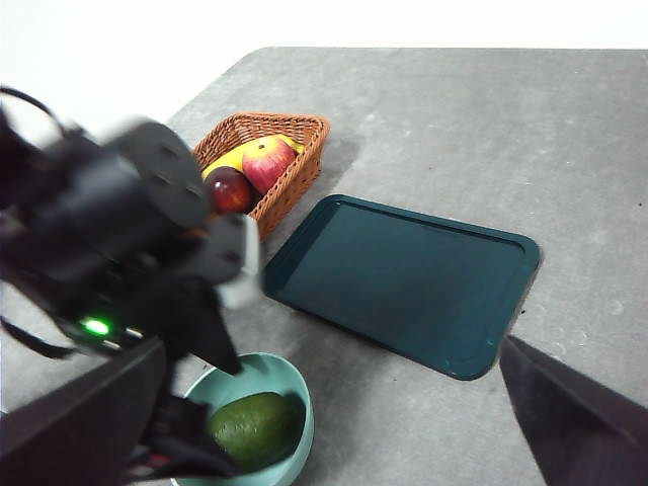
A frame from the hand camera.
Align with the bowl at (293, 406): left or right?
left

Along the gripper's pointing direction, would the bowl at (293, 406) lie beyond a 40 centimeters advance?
no

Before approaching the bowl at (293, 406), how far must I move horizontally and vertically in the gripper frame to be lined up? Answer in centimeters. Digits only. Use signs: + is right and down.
-3.3, 19.1

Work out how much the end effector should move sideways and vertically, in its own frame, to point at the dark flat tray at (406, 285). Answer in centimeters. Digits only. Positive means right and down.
7.5, 13.6

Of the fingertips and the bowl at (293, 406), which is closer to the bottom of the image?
the bowl at (293, 406)

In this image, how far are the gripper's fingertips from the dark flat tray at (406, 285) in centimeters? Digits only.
34.7

